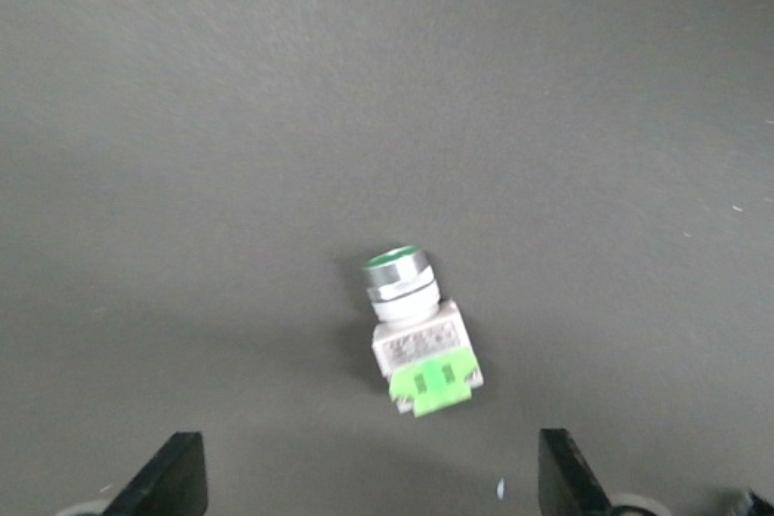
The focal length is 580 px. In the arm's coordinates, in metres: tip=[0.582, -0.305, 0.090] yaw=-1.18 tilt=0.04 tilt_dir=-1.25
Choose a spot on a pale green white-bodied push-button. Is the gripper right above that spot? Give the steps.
Pale green white-bodied push-button: pixel (415, 333)
Where the gripper would land: (379, 372)
Error right in the picture ≈ 0.015 m
Error up in the picture ≈ 0.024 m
Picture right, in the arm's axes = (cos(yaw), sin(yaw)) = (cos(-1.18), sin(-1.18)) = (0.381, -0.925)
Picture up, in the arm's axes = (-sin(yaw), cos(yaw)) = (0.925, 0.381)
Move = error right × picture right + error up × picture up = 0.015 × (0.381, -0.925) + 0.024 × (0.925, 0.381) = (0.028, -0.005) m
Target = tip + move = (0.582, -0.305) + (0.028, -0.005) = (0.610, -0.310) m
Distance to move = √(0.028² + (-0.005)²) = 0.028 m
Lined up (within 0.02 m)? 0.028 ≥ 0.02, so no
